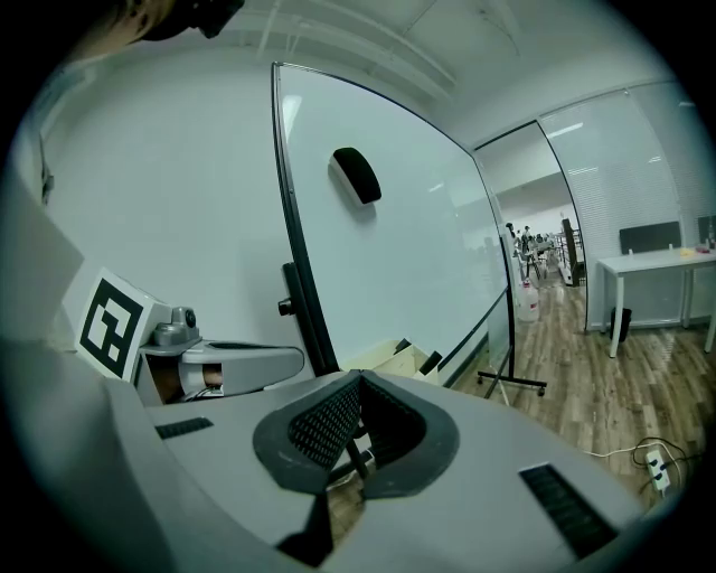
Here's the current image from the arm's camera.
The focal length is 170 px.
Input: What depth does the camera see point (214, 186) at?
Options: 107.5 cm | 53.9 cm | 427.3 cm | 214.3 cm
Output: 53.9 cm
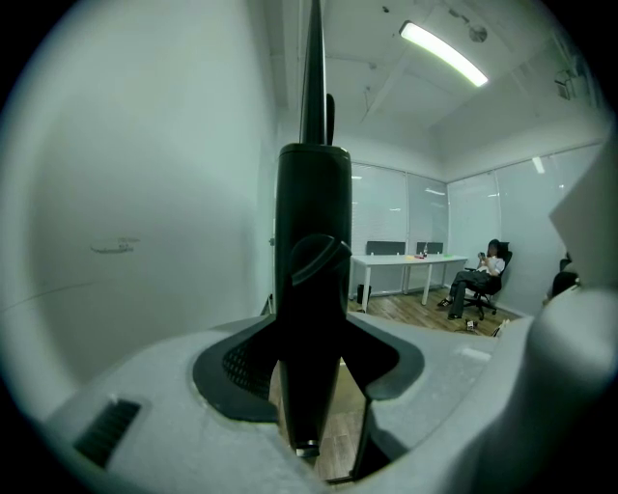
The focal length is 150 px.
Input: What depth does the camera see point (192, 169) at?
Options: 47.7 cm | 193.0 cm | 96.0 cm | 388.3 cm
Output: 47.7 cm
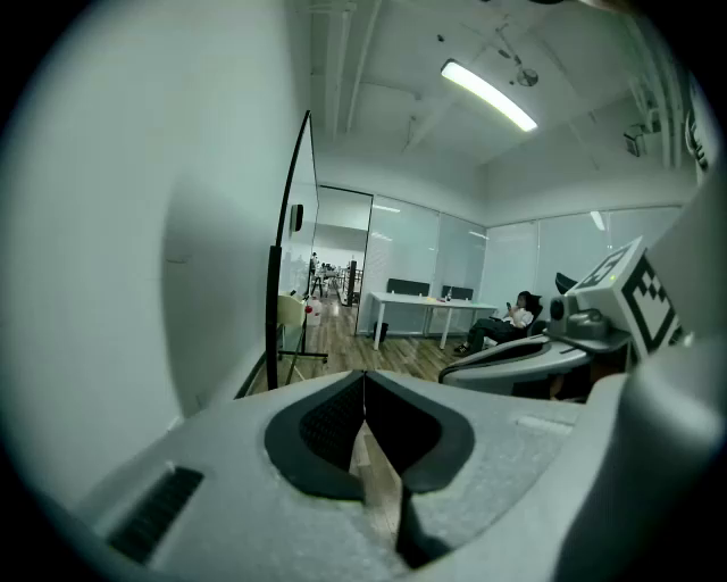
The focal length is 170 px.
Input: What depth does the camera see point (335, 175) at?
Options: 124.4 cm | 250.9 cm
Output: 250.9 cm
